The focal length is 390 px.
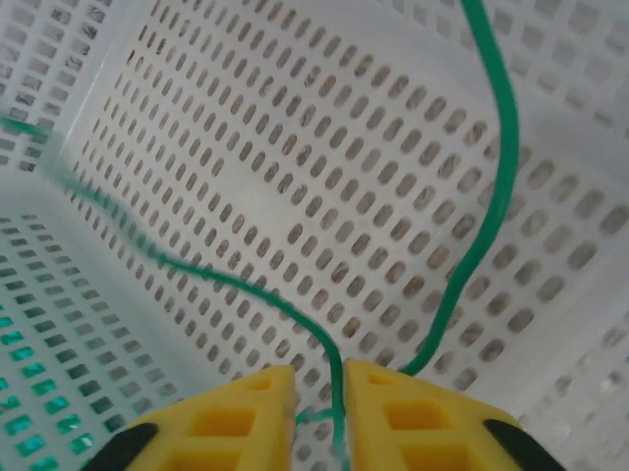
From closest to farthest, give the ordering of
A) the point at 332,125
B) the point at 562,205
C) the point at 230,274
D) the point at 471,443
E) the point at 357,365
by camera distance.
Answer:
the point at 471,443 → the point at 357,365 → the point at 562,205 → the point at 332,125 → the point at 230,274

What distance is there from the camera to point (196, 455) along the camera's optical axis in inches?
2.30

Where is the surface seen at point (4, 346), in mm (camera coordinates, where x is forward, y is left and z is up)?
(171, 140, -50)

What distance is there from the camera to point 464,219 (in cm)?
15.3

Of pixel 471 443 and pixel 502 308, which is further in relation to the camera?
pixel 502 308

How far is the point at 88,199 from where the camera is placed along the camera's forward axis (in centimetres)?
24.0

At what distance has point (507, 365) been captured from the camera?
0.15 m

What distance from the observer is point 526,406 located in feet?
0.48

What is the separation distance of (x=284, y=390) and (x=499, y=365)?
0.349ft

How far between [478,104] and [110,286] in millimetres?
213

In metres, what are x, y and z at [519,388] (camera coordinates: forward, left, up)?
(0.149, -0.079, -0.060)

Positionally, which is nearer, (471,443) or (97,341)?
(471,443)

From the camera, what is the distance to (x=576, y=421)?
141mm

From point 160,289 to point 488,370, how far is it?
0.559ft

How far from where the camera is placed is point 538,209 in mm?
142

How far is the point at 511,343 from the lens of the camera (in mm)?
145

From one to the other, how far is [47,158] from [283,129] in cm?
16.7

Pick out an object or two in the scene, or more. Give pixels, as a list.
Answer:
- green cable (508, 148)
